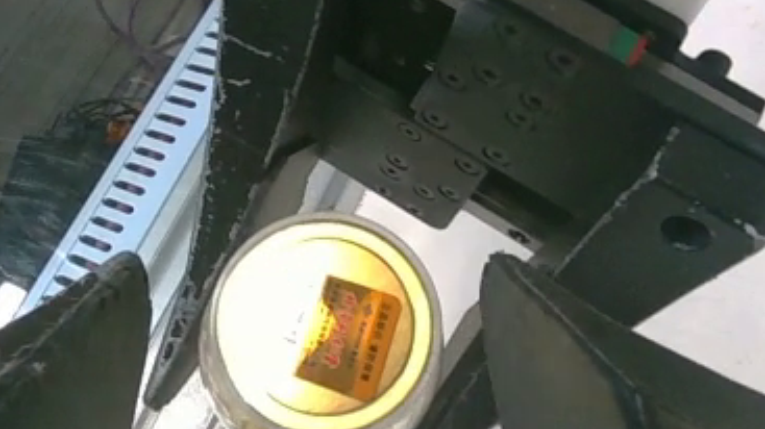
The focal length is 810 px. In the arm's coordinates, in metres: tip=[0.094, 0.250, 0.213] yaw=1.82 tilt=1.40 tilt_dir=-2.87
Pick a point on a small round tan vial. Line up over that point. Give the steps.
Small round tan vial: at (324, 317)
Where the gripper would land: (316, 274)
Error right in the picture ≈ 0.002 m
Error up in the picture ≈ -0.011 m
Picture right, in the arm's axes = (cos(yaw), sin(yaw)) = (cos(1.82), sin(1.82)) = (-0.247, 0.969)
Picture up, in the arm's axes = (-sin(yaw), cos(yaw)) = (-0.969, -0.247)
Move = error right × picture right + error up × picture up = 0.002 × (-0.247, 0.969) + (-0.011) × (-0.969, -0.247) = (0.010, 0.005) m
Target = tip + move = (0.094, 0.250) + (0.010, 0.005) = (0.104, 0.255) m
Length of the move = √(0.010² + 0.005²) = 0.011 m
Lined up to begin with (within 0.02 m)? 0.011 < 0.02, so yes
